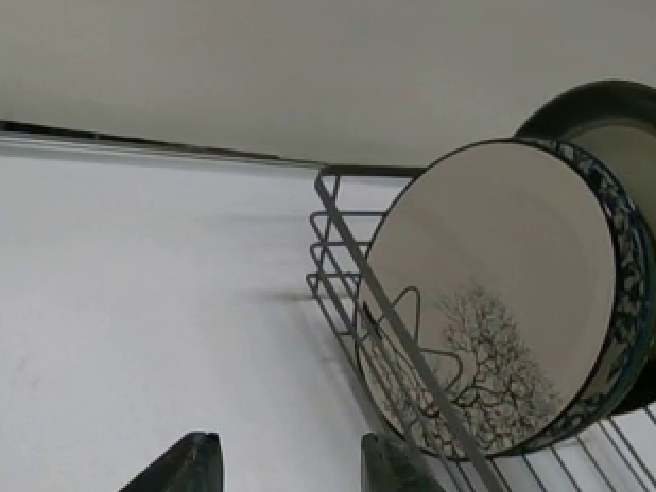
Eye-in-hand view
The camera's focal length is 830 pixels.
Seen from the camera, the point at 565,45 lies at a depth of 33.5 in.
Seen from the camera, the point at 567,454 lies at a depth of 24.7 in.
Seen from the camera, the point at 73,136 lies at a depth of 28.2 in.
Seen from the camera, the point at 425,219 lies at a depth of 22.8 in.
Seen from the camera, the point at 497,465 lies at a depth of 23.3 in.
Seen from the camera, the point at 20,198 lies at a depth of 24.8 in.
